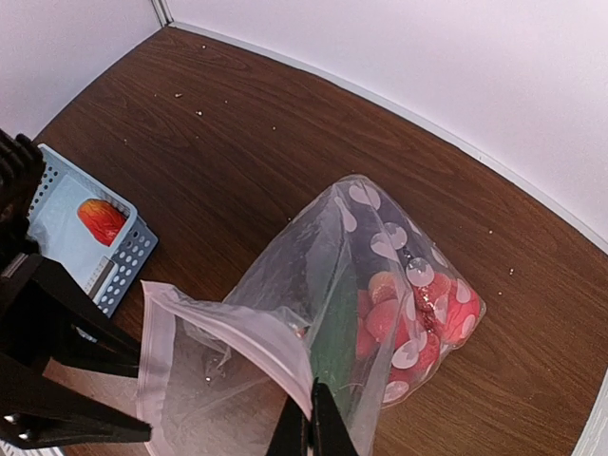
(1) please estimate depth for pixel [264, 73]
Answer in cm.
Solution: 52.3 centimeters
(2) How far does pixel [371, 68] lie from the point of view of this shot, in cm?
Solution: 46.2 centimeters
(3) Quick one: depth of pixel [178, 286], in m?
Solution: 0.370 meters
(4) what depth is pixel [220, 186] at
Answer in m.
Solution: 0.426 meters
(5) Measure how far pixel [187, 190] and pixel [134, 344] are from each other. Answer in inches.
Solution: 12.7 inches
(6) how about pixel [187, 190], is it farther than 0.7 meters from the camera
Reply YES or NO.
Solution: NO
